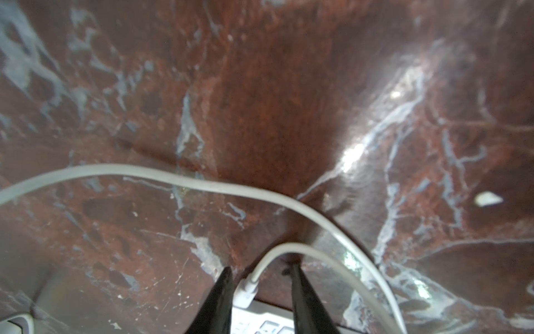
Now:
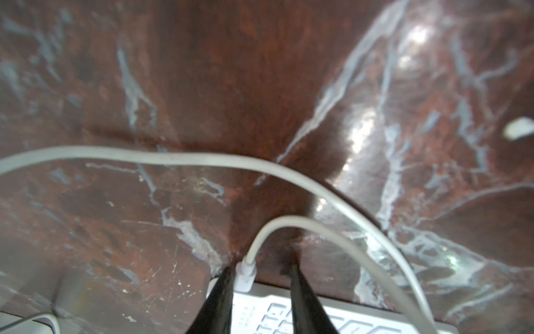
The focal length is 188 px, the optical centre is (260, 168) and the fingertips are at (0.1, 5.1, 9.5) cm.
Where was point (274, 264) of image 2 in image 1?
[275, 284]
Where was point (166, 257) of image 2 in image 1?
[173, 267]
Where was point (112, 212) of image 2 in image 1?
[134, 221]
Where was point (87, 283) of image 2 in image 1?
[82, 285]
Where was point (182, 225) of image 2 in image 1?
[199, 240]
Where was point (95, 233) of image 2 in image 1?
[109, 238]
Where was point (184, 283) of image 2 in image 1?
[184, 294]
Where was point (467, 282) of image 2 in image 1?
[440, 315]
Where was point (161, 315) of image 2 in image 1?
[150, 324]
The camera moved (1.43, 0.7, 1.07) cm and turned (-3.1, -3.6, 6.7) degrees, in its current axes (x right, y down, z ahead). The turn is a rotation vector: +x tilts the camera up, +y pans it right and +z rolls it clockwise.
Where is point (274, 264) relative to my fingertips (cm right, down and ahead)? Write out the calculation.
Match in image 1: (275, 284)
Lens distortion: small
Without the rotation = (275, 284) rotated by (3.1, 3.6, -6.7) degrees = (299, 268)
Disparity in x = 299 - 274 = 25 px
Pixels from centre = 299 - 260 = 39 px
Depth = (focal length * move right - pixels from centre * move ahead) / disparity = (188 * 1.43 - 39 * 1.07) / 25 = (268.84 - 41.73) / 25 = 227.11 / 25 = 9.1 cm
Right of the camera: about 0.7 cm
Down from the camera: about 4.3 cm
From the fingertips = (right, down, depth) - fingertips = (0.7, 4.3, 9.1) - (0.1, 5.1, 9.5) = (0.6, -0.8, -0.4) cm
Would closing now pinch that exact spot? yes
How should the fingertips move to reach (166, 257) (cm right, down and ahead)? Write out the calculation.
Match in image 1: (173, 267)
Lens distortion: small
Without the rotation = (173, 267) rotated by (3.1, 3.6, -6.7) degrees = (200, 260)
Disparity in x = 200 - 166 = 34 px
Pixels from centre = 200 - 260 = -60 px
Depth = (focal length * move right - pixels from centre * move ahead) / disparity = (188 * 1.43 - (-60) * 1.07) / 34 = (268.84 - (-64.2)) / 34 = 333.04 / 34 = 9.8 cm
Right of the camera: about -4.9 cm
Down from the camera: about 4.3 cm
From the fingertips = (right, down, depth) - fingertips = (-4.9, 4.3, 9.8) - (0.1, 5.1, 9.5) = (-5.0, -0.8, 0.3) cm
Would closing now pinch that exact spot? no
